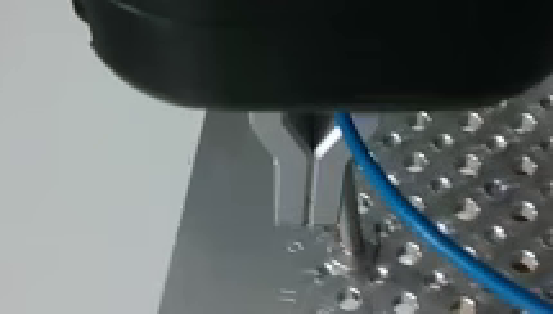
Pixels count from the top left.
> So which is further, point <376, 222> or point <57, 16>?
point <57, 16>
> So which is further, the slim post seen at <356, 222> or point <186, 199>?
point <186, 199>
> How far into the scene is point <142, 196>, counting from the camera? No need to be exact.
33 cm
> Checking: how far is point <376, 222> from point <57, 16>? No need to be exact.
21 cm
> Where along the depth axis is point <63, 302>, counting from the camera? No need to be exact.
31 cm
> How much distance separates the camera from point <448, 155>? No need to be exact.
31 cm
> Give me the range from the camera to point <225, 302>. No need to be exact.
29 cm
